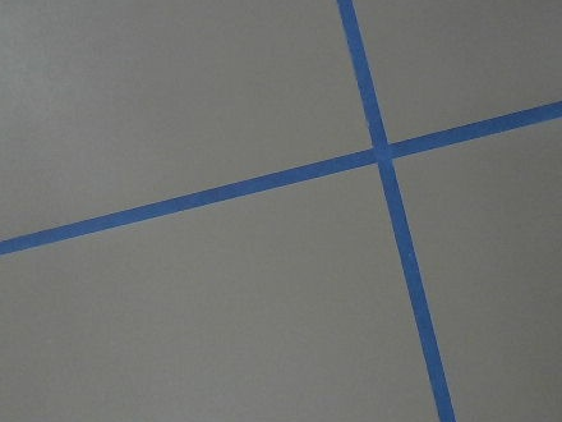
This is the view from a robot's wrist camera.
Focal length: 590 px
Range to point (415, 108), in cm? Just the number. 38.4
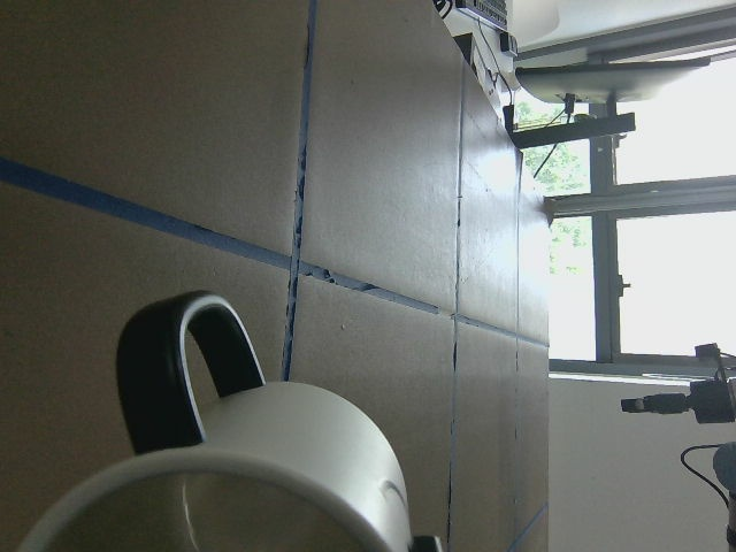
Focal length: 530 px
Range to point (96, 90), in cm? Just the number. 26.3
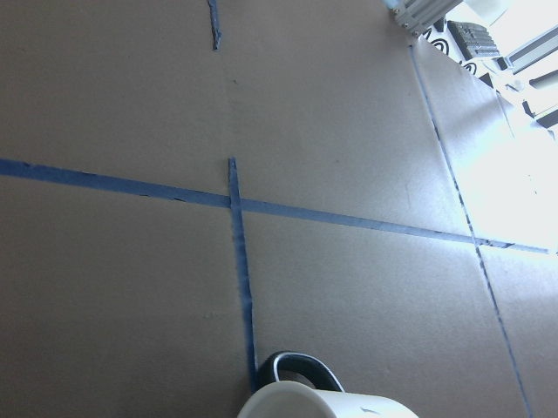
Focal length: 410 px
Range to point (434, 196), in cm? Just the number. 53.0
